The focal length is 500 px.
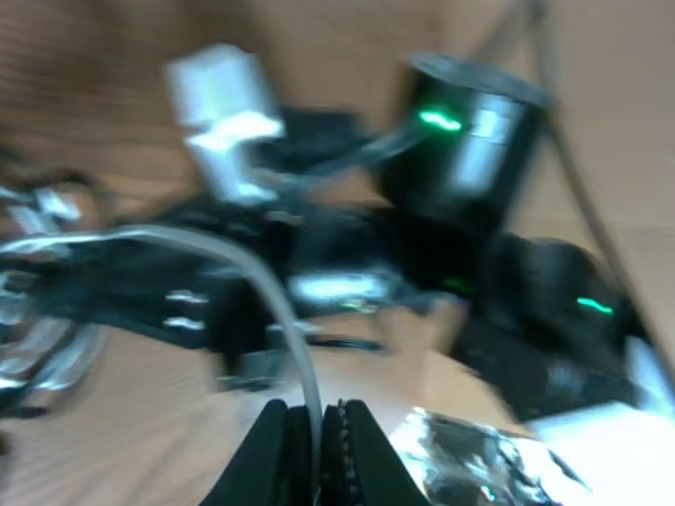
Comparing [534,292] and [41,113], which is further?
[41,113]

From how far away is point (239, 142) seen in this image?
0.155 metres

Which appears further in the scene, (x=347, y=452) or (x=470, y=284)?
(x=470, y=284)

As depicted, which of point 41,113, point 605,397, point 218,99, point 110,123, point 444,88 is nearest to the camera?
point 218,99

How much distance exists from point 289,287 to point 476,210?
0.288 feet

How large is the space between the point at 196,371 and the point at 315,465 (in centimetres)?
36.8

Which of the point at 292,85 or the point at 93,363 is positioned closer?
the point at 93,363

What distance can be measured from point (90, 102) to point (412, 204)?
225mm

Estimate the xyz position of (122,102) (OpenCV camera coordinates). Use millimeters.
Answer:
(-148, -103, 332)

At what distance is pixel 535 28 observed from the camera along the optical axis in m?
0.827

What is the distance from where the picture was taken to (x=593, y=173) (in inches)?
32.03

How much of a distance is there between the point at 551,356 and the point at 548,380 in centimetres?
1.4

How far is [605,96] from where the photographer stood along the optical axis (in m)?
0.791

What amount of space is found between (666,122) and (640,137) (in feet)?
0.124

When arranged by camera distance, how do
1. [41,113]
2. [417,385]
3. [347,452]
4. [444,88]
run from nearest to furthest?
[347,452] → [444,88] → [41,113] → [417,385]

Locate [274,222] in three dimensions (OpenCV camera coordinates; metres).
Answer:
(-0.027, -0.013, 0.210)

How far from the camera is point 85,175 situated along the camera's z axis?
0.313 meters

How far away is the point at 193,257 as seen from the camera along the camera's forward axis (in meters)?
0.186

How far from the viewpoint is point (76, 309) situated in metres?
0.198

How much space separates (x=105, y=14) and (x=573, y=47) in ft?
2.439

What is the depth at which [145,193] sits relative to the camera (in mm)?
357

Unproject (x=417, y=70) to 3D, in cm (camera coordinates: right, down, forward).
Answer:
(3.2, -7.4, 20.1)

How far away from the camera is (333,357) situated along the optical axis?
0.656 m
